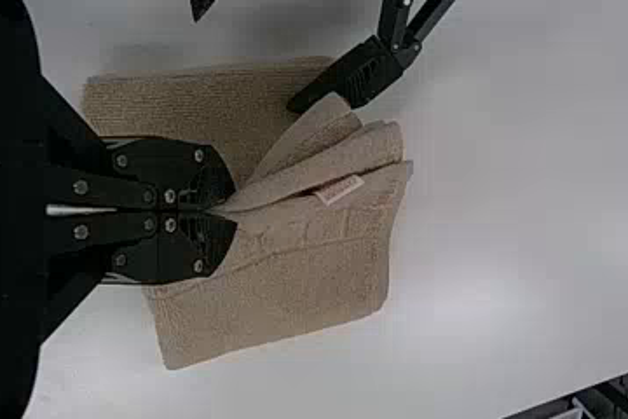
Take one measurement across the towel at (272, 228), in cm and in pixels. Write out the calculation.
Actual size ≈ 21.2 cm
Opposite edges: (228, 68), (301, 332)
Size in the image = √((301 − 228)² + (332 − 68)²) = 274 px
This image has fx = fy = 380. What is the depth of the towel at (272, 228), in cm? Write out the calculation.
Depth = focal length × actual size ÷ size in the image = 380 × 21.2 ÷ 274 = 29.4 cm
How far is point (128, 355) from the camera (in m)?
0.30
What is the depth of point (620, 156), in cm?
42.0
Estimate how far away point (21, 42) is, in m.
0.11
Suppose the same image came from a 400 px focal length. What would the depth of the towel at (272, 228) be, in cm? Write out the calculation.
Depth = focal length × actual size ÷ size in the image = 400 × 21.2 ÷ 274 = 30.9 cm
